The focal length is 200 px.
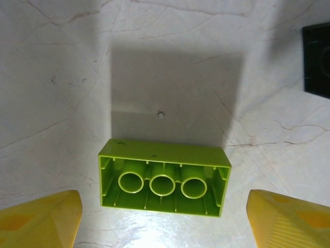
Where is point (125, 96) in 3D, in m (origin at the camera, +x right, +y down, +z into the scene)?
(-0.019, -0.015, 0.110)

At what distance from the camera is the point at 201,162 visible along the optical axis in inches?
3.81

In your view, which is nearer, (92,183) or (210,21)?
(210,21)

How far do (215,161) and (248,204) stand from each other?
0.02 meters

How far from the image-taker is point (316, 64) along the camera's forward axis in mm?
90

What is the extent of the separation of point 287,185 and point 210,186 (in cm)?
5.1

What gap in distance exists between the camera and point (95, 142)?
0.12 meters

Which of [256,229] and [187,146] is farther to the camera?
[187,146]

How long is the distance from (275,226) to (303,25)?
8.9 centimetres

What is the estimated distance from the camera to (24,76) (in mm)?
108

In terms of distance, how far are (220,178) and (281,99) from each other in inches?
2.06

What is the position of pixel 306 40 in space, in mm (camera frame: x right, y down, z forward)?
(67, -39, 93)

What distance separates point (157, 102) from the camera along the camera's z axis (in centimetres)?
11.0

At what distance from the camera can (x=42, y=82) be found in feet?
0.36

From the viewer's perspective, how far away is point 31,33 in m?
0.10

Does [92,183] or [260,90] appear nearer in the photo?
[260,90]

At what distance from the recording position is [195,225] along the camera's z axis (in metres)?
0.14
